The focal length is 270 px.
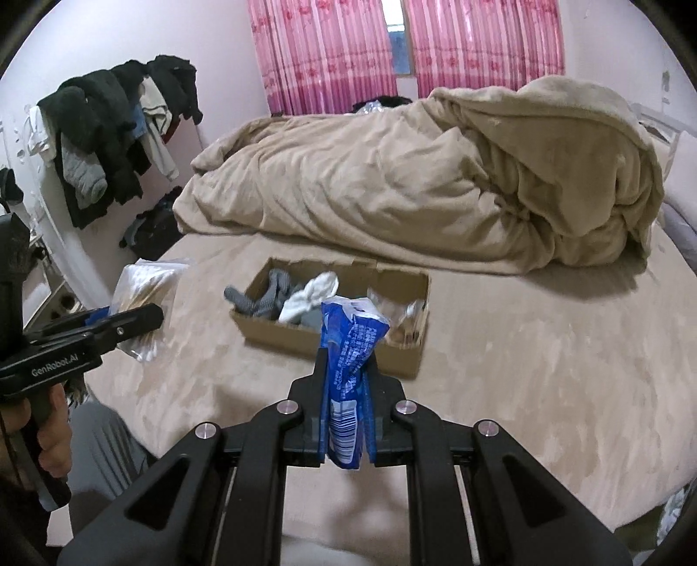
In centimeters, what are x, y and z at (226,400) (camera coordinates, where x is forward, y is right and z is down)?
(31.4, -15.8, 15.5)

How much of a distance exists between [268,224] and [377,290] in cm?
32.1

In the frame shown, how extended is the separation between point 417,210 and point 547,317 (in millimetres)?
278

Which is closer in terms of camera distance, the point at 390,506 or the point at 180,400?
the point at 390,506

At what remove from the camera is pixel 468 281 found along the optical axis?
424 millimetres

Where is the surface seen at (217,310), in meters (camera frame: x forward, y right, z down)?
(0.445, -0.228, 0.045)

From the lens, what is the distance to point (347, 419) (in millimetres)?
88

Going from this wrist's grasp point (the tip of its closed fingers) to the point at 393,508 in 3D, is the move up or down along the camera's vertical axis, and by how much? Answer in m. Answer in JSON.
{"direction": "down", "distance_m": 0.193}

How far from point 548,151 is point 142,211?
2.028 m

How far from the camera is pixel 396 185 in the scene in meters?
0.423

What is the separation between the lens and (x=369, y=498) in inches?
8.44

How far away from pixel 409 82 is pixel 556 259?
97.06 inches

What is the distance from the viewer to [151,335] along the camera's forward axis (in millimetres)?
154

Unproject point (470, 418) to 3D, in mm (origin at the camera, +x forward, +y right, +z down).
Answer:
(258, 145, 152)

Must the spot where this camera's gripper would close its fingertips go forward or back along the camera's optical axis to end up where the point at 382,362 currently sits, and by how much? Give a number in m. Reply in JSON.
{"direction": "forward", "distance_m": 0.172}

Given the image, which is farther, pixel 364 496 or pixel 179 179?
pixel 179 179

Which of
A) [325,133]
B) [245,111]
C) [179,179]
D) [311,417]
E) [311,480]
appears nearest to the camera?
[311,417]

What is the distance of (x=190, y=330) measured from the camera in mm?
414

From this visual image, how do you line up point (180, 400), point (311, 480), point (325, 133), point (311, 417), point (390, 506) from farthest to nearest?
point (325, 133)
point (180, 400)
point (311, 480)
point (390, 506)
point (311, 417)

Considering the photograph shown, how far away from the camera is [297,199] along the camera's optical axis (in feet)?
1.708

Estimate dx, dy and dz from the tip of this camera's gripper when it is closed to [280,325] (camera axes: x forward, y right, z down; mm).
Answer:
(184, -78, 12)

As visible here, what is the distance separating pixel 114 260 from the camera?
127.0cm

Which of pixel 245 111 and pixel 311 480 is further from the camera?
pixel 245 111

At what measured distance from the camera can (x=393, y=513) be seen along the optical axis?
0.198m

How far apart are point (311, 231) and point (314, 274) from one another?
0.508ft

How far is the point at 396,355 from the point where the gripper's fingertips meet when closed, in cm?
16.7

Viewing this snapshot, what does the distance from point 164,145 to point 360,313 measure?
1770 millimetres
